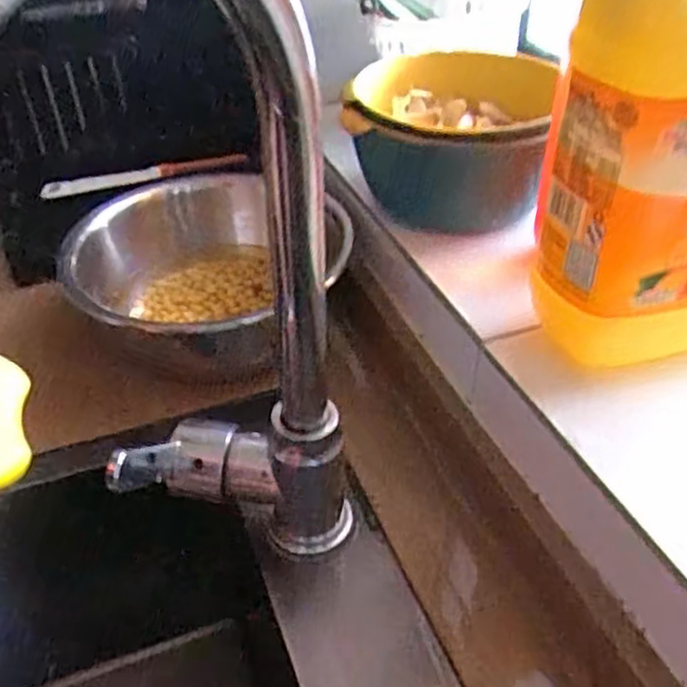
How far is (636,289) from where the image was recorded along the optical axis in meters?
0.321

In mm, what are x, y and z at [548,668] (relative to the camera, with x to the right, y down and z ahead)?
(98, 155, 328)

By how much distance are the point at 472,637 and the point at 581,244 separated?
0.680 ft

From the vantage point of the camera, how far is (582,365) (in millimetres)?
361

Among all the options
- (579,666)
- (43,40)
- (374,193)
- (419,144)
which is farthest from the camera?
(43,40)

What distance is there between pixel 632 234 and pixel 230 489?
0.789 feet

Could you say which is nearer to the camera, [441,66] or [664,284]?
[664,284]

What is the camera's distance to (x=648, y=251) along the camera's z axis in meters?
0.308

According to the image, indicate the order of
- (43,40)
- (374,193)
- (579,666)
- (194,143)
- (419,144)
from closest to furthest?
(579,666) → (419,144) → (374,193) → (43,40) → (194,143)

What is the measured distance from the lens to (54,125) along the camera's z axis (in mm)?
633

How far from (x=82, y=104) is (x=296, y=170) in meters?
0.413

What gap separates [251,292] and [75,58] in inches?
9.88

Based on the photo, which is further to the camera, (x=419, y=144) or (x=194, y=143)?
(x=194, y=143)

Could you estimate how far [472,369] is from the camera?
405 millimetres

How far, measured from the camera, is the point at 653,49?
0.258m

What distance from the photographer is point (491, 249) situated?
0.458m

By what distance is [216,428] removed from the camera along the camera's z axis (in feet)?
1.250

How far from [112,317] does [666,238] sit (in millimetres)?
312

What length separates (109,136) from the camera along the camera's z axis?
2.134ft

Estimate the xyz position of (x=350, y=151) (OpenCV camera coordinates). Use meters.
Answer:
(0.005, -0.131, 0.470)

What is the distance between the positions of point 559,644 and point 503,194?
0.926 ft

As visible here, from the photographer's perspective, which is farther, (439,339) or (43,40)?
(43,40)

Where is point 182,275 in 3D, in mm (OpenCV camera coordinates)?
(-131, -55, 561)
